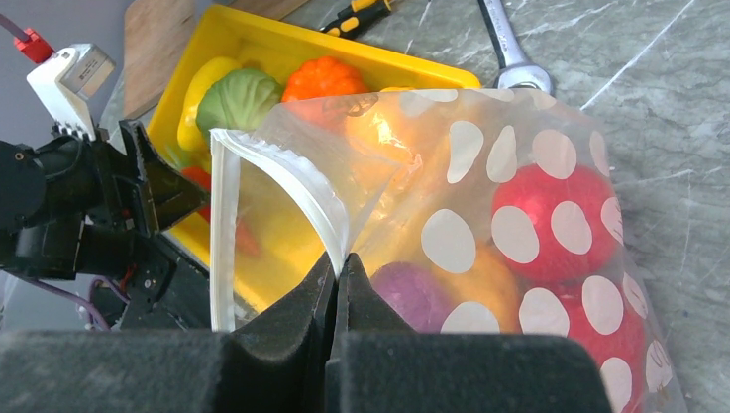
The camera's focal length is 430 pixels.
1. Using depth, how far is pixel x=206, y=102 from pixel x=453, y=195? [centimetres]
32.2
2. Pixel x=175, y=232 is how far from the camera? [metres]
0.458
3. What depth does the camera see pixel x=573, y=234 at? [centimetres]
22.0
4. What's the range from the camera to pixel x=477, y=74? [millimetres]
380
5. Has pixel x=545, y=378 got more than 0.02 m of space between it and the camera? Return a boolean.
true
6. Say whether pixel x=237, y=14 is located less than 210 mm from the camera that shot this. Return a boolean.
false
